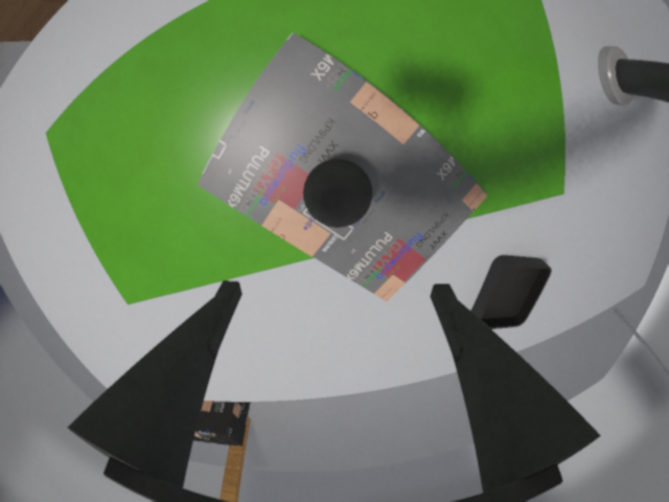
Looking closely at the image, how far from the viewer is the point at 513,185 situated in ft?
0.84

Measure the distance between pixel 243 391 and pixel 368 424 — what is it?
240.5 centimetres

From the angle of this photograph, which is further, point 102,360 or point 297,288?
point 102,360

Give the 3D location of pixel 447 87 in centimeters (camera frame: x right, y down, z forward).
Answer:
(10.9, -15.8, 20.7)

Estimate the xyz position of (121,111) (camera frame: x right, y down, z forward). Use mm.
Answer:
(-235, -154, 198)

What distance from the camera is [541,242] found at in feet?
0.96

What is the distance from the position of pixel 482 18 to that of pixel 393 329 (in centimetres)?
40.1

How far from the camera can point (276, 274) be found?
1.002 feet

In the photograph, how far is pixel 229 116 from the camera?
0.22 m

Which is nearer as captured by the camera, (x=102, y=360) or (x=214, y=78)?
(x=214, y=78)

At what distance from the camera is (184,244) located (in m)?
0.28

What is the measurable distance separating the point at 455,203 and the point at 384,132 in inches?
4.03

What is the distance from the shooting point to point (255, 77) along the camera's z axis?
0.658 ft

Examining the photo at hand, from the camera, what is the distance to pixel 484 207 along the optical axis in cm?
26.8

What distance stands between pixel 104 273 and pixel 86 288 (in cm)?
8.2

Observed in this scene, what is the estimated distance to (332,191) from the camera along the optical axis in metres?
0.18

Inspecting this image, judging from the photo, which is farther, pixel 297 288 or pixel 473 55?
pixel 297 288
